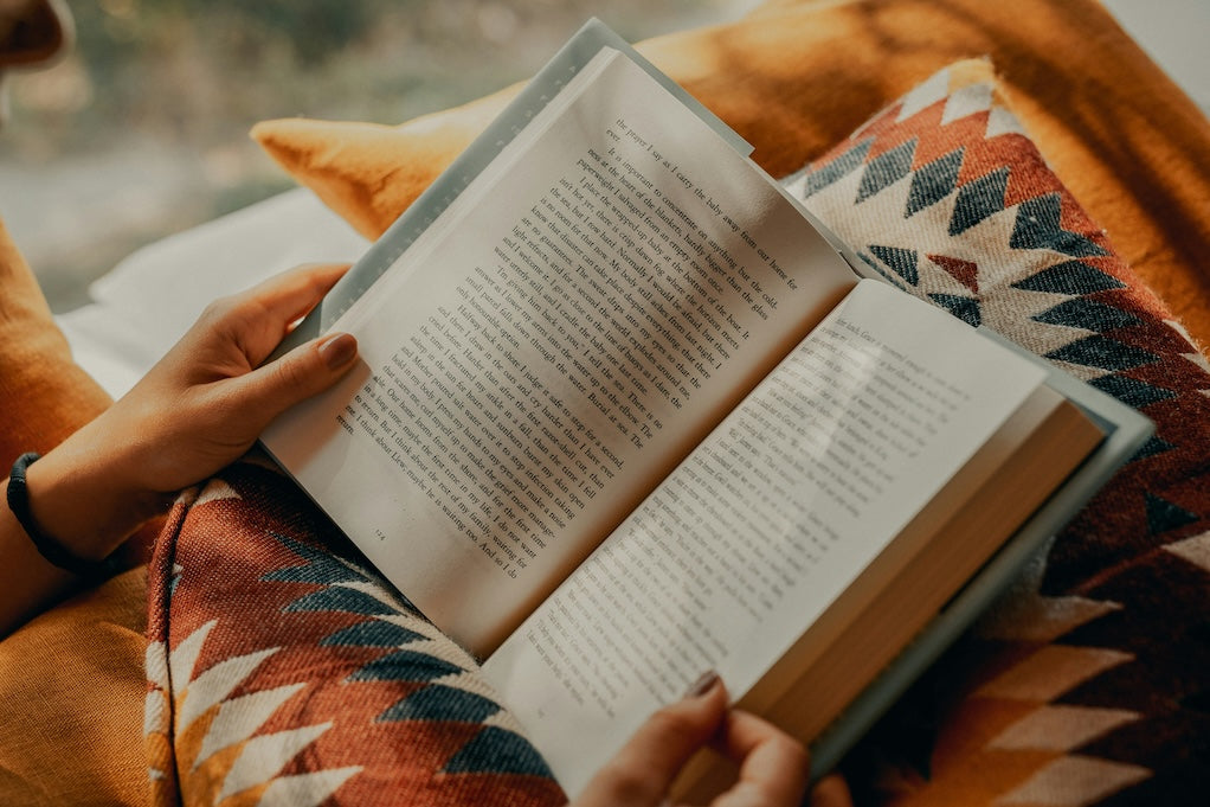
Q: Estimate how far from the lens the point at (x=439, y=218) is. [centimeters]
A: 46.7 cm
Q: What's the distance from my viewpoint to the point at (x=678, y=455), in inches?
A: 17.0 in
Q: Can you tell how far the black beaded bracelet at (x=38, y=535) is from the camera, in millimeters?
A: 489 mm
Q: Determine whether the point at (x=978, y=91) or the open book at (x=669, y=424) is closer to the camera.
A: The open book at (x=669, y=424)
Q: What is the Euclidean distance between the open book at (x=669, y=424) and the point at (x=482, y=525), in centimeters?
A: 7.9 cm
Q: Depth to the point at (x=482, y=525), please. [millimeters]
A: 434 mm
